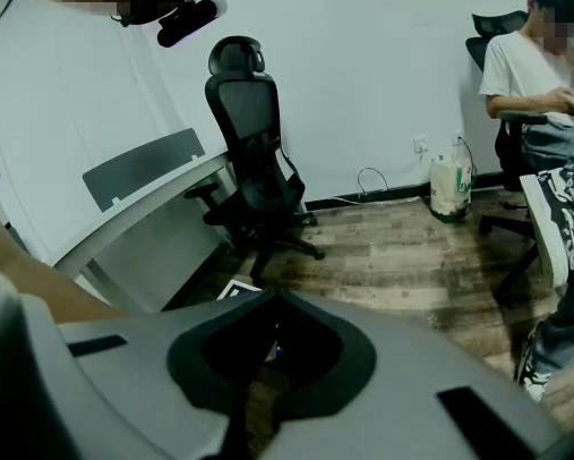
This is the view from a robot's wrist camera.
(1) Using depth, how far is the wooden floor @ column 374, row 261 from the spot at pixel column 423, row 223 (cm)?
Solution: About 39.4 cm, straight-line.
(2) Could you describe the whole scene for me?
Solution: The view looks past a grey and black gripper into a room with white walls and wood-look flooring. An empty black office chair with a headrest stands beside a desk on the left, while a person in a white T-shirt sits on the right. A white and green bag rests on the floor near the back wall.
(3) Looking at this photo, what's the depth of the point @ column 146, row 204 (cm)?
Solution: About 38.8 cm.
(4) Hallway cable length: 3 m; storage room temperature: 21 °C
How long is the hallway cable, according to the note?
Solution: 3 m
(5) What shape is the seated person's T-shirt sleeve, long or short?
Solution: The sleeve is short.
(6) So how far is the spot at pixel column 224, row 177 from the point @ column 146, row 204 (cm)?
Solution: Just about 98.3 cm.
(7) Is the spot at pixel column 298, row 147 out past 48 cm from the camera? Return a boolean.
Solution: True
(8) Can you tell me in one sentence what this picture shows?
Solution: It shows an office-like room with black desk chairs, a light-coloured desk, a person sitting on the right, and part of a gripper in the foreground.
